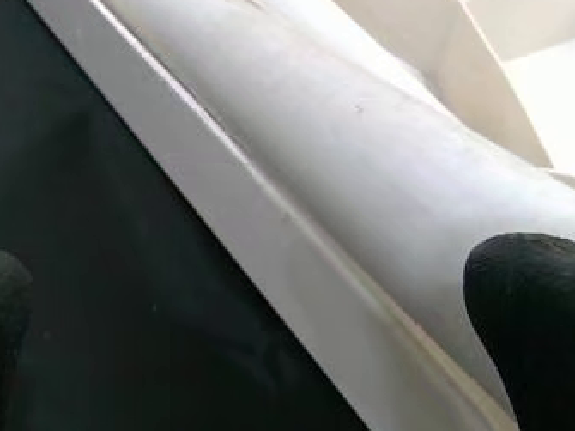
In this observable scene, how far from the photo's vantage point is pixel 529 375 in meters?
0.089

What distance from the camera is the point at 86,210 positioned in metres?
0.202

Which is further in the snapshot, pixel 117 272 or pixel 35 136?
pixel 35 136

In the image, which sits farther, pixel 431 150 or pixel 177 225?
pixel 177 225

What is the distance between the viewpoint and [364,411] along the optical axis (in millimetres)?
143

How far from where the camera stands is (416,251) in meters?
0.124

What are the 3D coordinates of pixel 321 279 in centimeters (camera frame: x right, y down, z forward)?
(0.7, 1.3, 14.5)

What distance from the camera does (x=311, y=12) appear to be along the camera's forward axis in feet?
0.685

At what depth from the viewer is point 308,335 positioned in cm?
15.3

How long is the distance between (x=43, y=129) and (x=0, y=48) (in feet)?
0.193

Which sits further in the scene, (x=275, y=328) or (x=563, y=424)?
(x=275, y=328)

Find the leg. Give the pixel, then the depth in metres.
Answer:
(335, 105), 0.148 metres

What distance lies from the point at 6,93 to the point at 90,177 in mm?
59

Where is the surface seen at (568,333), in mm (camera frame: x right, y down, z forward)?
(31, 13, 82)

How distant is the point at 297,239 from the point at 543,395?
70mm

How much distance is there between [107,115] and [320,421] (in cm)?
13.1

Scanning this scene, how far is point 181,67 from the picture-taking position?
0.177 metres

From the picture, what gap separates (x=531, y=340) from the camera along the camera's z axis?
0.291 feet
